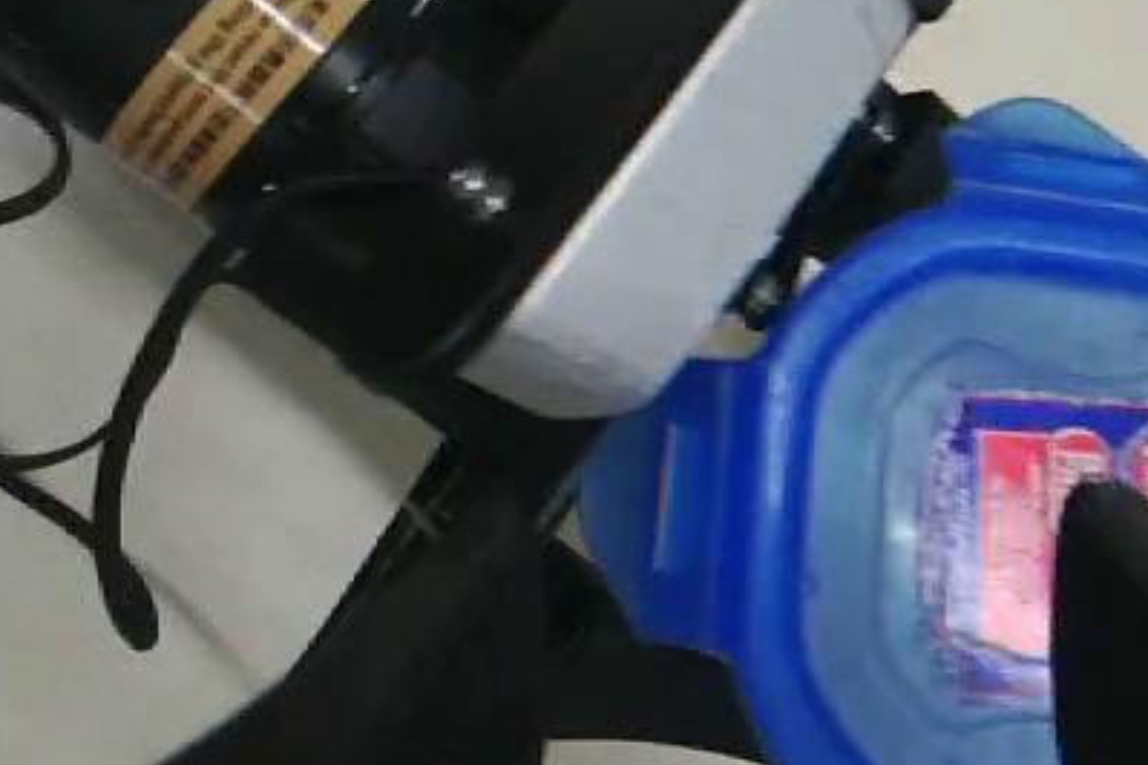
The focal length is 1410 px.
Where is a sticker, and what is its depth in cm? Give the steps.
Location: (274, 18)
Edges: (210, 0), (301, 79)
Span in the image = √((301 - 210)² + (79 - 0)²) = 121 px
True span ≈ 1.4 cm
Distance = focal length · true span / span in the image = 1410 · 1.4 / 121 = 16.3 cm
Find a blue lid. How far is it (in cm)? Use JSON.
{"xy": [832, 507], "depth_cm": 16.9}
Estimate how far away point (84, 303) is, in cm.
32.9
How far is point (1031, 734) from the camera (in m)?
0.167
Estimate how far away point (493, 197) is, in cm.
15.4
